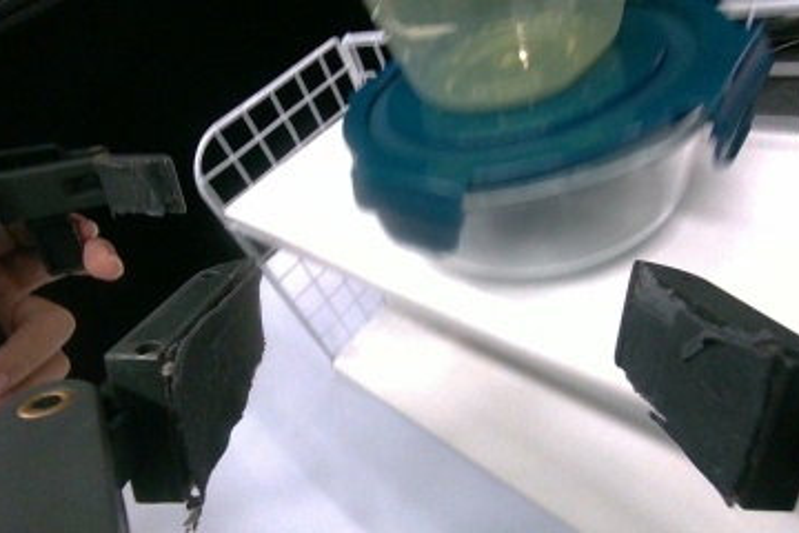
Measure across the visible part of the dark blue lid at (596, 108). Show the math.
Real size ≈ 14.5 cm
Edges: (353, 175), (771, 61)
Size in pixels = sqrt((771 - 353)^2 + (175 - 61)^2) = 433 px
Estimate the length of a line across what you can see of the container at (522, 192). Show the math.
Real size ≈ 13.6 cm
Edges: (357, 203), (755, 94)
Size in pixels = sqrt((755 - 357)^2 + (203 - 94)^2) = 413 px
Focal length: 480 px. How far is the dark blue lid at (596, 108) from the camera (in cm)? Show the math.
Depth = focal length * real size / size in pixels = 480 * 14.5 / 433 = 16.1 cm
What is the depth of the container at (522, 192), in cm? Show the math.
Depth = focal length * real size / size in pixels = 480 * 13.6 / 413 = 15.8 cm
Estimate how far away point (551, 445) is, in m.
0.332
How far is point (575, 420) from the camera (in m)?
0.337
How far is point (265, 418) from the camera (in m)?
0.456
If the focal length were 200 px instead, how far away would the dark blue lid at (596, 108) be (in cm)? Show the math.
Depth = focal length * real size / size in pixels = 200 * 14.5 / 433 = 6.7 cm
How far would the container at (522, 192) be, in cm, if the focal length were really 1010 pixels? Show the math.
Depth = focal length * real size / size in pixels = 1010 * 13.6 / 413 = 33.3 cm
